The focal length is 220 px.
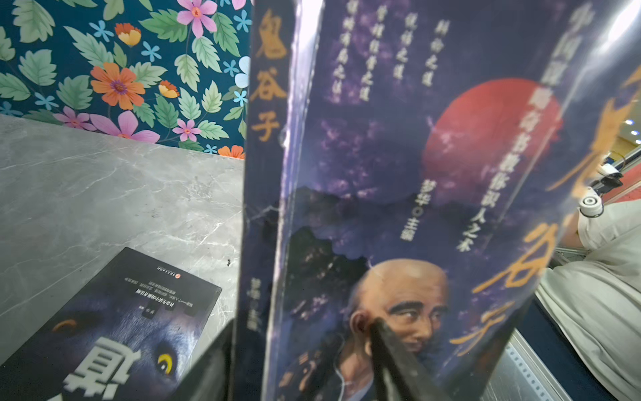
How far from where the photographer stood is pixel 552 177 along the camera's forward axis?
70 millimetres

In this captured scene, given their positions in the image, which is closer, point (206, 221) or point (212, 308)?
point (212, 308)

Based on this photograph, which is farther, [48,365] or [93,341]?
[93,341]

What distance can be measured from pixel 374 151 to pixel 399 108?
1.2 cm

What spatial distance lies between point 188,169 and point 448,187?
1.753 feet

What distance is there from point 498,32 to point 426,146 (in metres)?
0.03

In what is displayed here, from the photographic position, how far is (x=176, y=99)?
516 millimetres

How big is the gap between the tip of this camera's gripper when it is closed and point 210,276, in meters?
0.31

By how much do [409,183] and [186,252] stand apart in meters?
0.39

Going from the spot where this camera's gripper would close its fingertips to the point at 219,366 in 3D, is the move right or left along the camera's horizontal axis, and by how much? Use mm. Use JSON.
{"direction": "left", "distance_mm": 24}

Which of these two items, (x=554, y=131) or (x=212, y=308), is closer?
(x=554, y=131)

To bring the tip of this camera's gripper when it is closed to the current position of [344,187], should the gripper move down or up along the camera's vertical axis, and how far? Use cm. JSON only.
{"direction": "up", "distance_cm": 5.4}

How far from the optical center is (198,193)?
466 millimetres

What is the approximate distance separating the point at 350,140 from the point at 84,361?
1.116ft

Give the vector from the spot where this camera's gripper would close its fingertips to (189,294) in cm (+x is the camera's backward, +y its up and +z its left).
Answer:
(-22.2, -7.2, 17.0)

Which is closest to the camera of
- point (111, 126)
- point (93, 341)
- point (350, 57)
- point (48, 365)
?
point (350, 57)

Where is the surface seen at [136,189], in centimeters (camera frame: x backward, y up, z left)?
(-40.9, 2.0, 31.6)

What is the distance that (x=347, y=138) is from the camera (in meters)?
0.06

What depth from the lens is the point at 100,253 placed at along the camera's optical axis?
1.035 ft

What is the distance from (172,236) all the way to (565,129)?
44.3cm

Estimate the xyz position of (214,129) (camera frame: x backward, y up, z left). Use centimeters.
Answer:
(-58.6, 17.8, 24.8)

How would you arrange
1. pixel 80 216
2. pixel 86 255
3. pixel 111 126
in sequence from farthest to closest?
pixel 111 126 → pixel 80 216 → pixel 86 255

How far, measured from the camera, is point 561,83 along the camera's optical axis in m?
0.06

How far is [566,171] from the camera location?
0.228 feet

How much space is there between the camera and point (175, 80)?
49.1cm

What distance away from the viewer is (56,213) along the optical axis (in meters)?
0.33

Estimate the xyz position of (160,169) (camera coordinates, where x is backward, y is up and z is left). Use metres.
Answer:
(-0.464, 0.062, 0.309)
